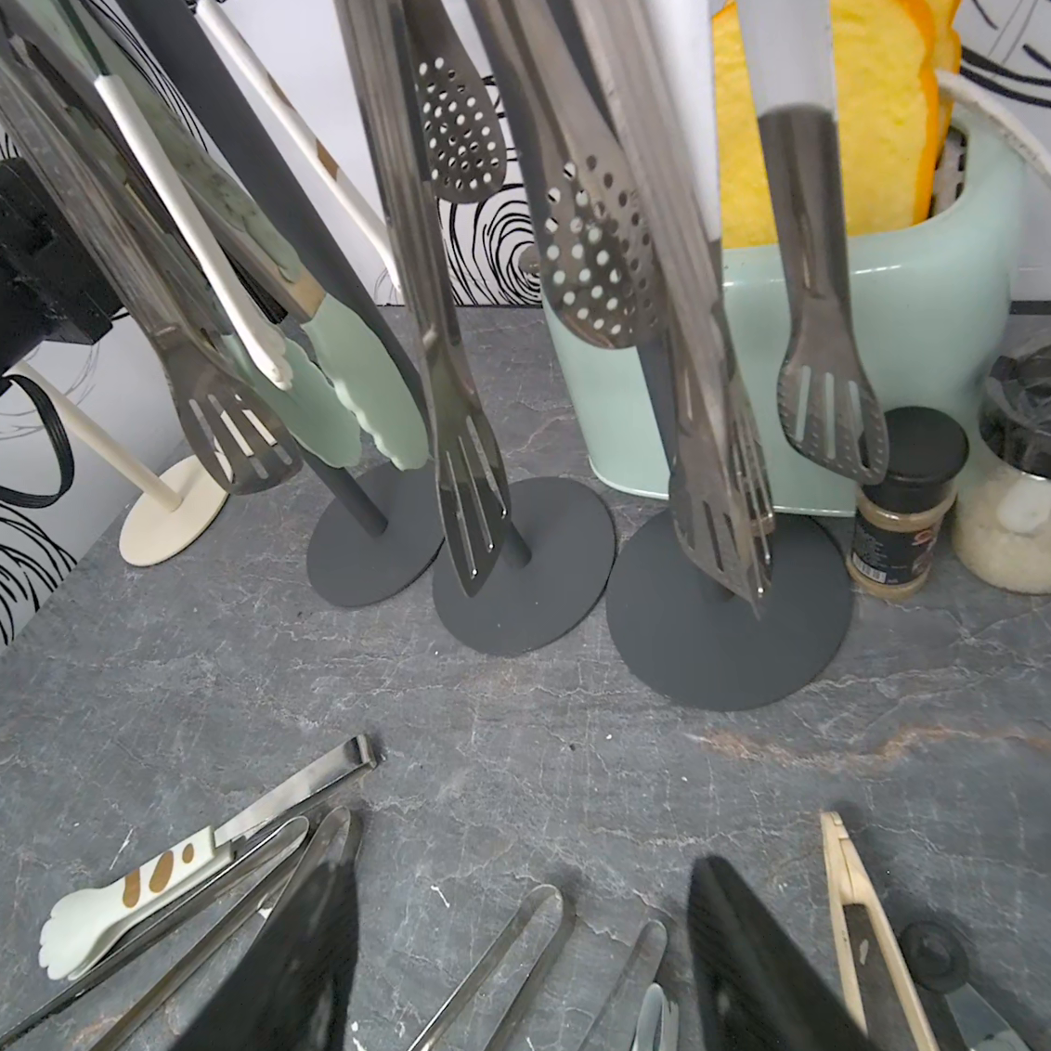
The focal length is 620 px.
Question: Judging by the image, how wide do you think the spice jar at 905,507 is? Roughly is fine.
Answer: approximately 0.04 m

